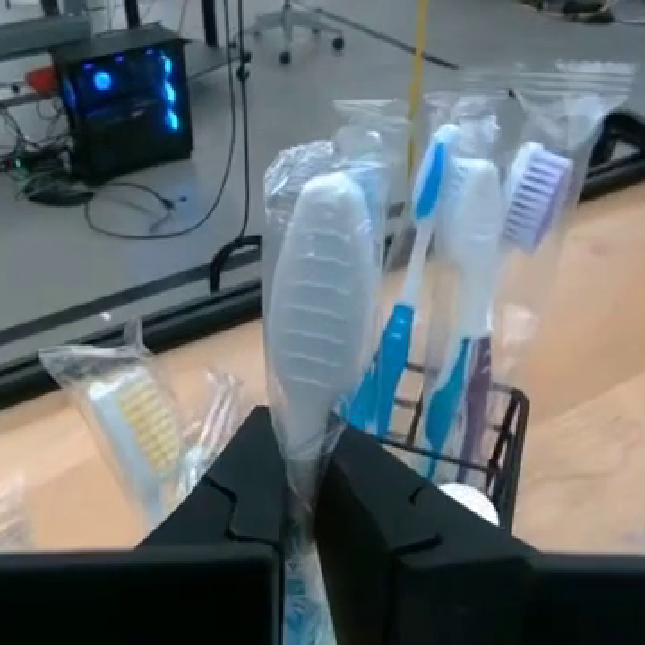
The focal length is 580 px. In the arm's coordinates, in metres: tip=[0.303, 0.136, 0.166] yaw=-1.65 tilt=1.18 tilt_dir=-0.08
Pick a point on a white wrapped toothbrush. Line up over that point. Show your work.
White wrapped toothbrush: at (309, 289)
Spot straight below the gripper: (294, 429)
Error right in the image ≈ -0.001 m
Error up in the image ≈ -0.005 m (as if seen from straight overhead; perspective puts the point's pixel above the landing spot)
Image right, in the arm's axes = (cos(yaw), sin(yaw)) = (cos(-1.65), sin(-1.65)) = (-0.079, -0.997)
Image up, in the arm's axes = (-sin(yaw), cos(yaw)) = (0.997, -0.079)
Move = error right × image right + error up × image up = -0.001 × (-0.079, -0.997) + (-0.005) × (0.997, -0.079) = (-0.005, 0.001) m
New position = tip + move = (0.303, 0.136) + (-0.005, 0.001) = (0.298, 0.137) m
Length of the move = √((-0.005)² + 0.001²) = 0.005 m
Already lined up (within 0.02 m)? 0.005 < 0.02, so yes
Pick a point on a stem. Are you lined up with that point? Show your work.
Stem: at (303, 445)
Spot straight below the gripper: (294, 429)
Error right in the image ≈ -0.001 m
Error up in the image ≈ -0.016 m
Image right, in the arm's axes = (cos(yaw), sin(yaw)) = (cos(-1.65), sin(-1.65)) = (-0.079, -0.997)
Image up, in the arm's axes = (-sin(yaw), cos(yaw)) = (0.997, -0.079)
Move = error right × image right + error up × image up = -0.001 × (-0.079, -0.997) + (-0.016) × (0.997, -0.079) = (-0.016, 0.002) m
New position = tip + move = (0.303, 0.136) + (-0.016, 0.002) = (0.287, 0.138) m
Length of the move = √((-0.016)² + 0.002²) = 0.016 m
Lined up (within 0.02 m)? 0.016 < 0.02, so yes
